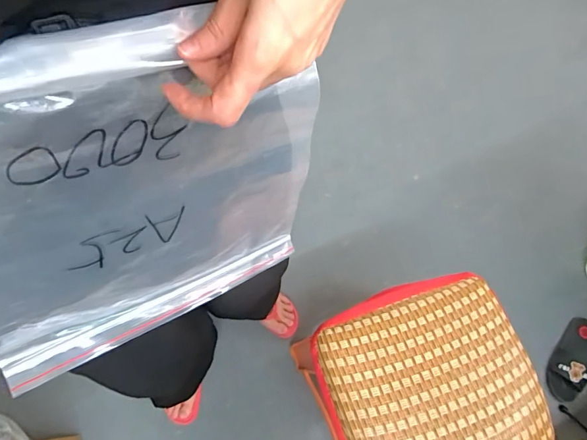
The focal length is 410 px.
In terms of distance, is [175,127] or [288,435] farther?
[288,435]

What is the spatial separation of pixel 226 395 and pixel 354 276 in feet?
1.48

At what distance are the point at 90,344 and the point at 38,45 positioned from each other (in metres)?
0.28

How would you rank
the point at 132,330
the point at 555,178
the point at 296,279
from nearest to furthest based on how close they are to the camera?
the point at 132,330
the point at 296,279
the point at 555,178

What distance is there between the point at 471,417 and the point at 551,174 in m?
1.21

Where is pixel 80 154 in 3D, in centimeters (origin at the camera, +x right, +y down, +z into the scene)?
(-12.6, -3.9, 25.4)

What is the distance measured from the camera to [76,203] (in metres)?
0.28

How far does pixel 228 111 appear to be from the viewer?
214 mm

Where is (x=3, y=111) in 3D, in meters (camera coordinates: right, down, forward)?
(-0.148, -0.056, 0.222)

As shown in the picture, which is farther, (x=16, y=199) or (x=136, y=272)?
(x=136, y=272)

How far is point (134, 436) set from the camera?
1.04 metres

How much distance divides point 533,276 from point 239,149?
3.791 ft

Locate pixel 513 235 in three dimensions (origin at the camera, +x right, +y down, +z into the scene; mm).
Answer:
(702, 49, 1254)

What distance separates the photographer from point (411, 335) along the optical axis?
589 mm

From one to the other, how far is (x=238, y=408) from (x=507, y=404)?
2.214ft

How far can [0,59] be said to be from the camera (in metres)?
0.20

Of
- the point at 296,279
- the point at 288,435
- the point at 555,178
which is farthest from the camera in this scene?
the point at 555,178

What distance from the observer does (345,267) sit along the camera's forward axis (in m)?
1.15

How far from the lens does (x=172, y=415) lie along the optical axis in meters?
1.03

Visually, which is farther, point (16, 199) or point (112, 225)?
point (112, 225)

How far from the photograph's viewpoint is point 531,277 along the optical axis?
1.16 metres

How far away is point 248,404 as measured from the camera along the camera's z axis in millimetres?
1021

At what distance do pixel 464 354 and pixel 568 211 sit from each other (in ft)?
3.21
